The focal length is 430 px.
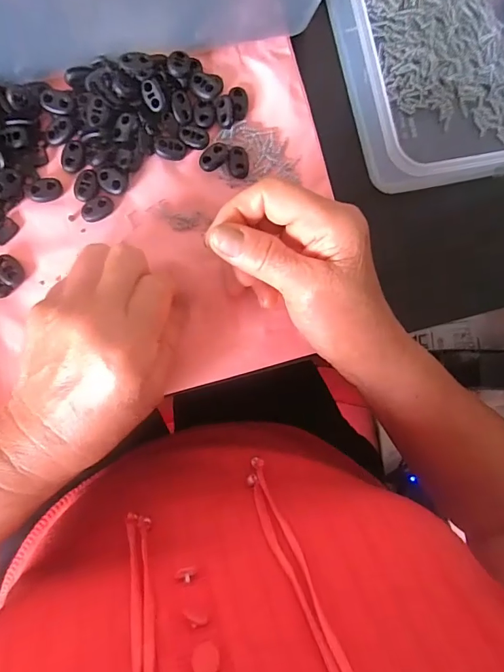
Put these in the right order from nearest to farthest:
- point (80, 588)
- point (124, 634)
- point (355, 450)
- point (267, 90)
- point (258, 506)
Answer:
point (124, 634) → point (80, 588) → point (258, 506) → point (267, 90) → point (355, 450)

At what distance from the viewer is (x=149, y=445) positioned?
372 millimetres

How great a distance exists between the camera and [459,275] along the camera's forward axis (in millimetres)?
314

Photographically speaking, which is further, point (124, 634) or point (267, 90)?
point (267, 90)

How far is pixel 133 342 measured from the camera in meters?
0.215

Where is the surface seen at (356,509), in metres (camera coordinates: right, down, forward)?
(0.063, 0.104, 0.255)

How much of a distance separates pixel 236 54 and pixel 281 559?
1.074 ft

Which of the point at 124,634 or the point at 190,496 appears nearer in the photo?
the point at 124,634

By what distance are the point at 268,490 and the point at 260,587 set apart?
6.6 centimetres

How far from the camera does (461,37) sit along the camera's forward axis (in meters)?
0.310

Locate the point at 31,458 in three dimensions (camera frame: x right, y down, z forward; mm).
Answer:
(-116, 64, 222)

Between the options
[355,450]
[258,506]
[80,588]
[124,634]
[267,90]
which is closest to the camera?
[124,634]

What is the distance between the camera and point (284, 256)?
0.736 ft

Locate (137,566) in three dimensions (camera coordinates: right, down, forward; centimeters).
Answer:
(-6.3, 12.7, 23.3)

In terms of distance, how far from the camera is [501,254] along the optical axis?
1.008 feet

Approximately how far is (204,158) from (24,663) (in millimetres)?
294

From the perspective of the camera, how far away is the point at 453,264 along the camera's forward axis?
0.317 metres

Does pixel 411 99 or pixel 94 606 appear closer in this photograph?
pixel 94 606

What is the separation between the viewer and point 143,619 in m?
0.207

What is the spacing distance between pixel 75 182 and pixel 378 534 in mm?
288

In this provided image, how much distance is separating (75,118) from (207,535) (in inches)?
10.96

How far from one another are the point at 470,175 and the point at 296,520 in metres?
0.259

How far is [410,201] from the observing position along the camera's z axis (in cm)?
33.1
